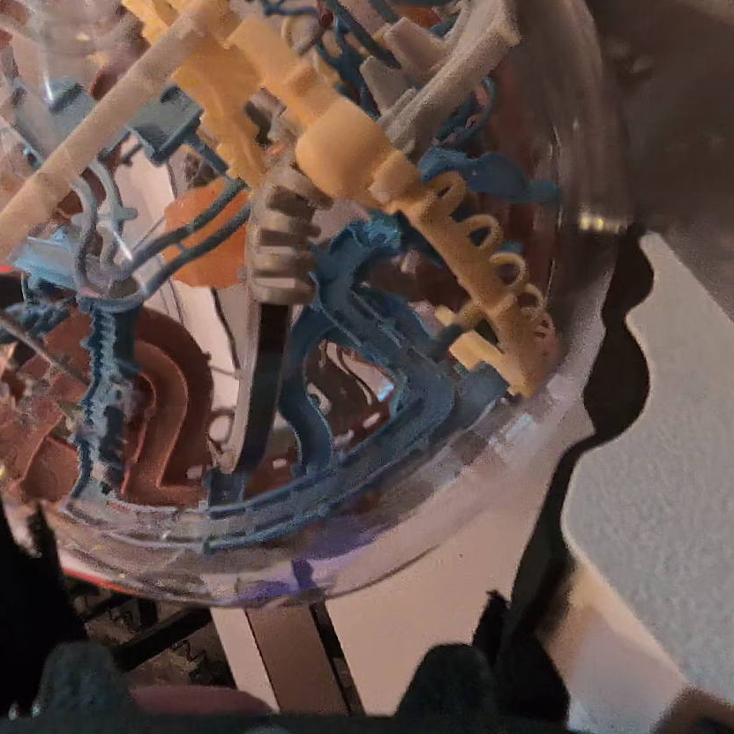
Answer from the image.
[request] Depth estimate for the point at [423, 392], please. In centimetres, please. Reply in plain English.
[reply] The point at [423, 392] sits about 13.2 centimetres away.
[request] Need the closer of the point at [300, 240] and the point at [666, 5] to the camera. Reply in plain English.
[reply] Pretty sure it's the point at [300, 240].
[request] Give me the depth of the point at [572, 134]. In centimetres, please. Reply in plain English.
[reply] That's 12.7 centimetres.
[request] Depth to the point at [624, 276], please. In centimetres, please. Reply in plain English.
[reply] 12.0 centimetres.
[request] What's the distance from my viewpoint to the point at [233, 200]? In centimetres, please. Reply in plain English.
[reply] It's 11.1 centimetres away.
